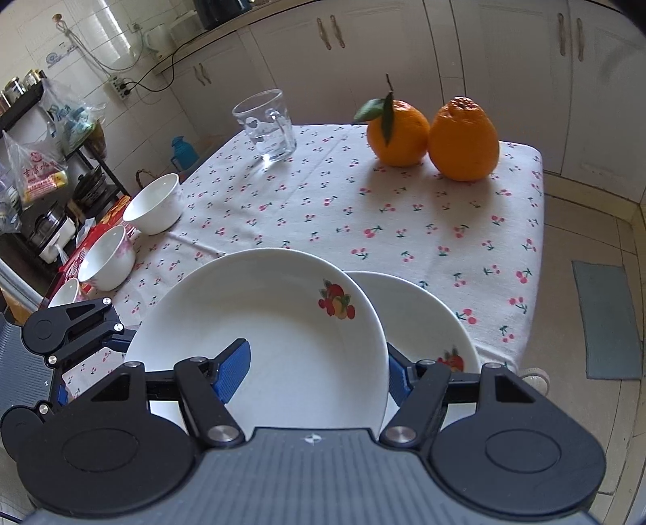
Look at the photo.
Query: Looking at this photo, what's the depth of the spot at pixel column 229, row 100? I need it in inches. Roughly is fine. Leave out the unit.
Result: 55
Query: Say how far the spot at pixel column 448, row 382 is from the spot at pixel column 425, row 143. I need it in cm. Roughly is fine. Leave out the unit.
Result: 30
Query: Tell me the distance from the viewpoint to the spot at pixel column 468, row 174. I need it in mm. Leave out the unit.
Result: 271
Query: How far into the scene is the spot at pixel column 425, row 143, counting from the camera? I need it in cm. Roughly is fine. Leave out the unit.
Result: 30
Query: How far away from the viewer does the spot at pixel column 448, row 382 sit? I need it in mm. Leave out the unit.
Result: 81
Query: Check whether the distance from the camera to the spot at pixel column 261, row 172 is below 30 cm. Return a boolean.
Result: false
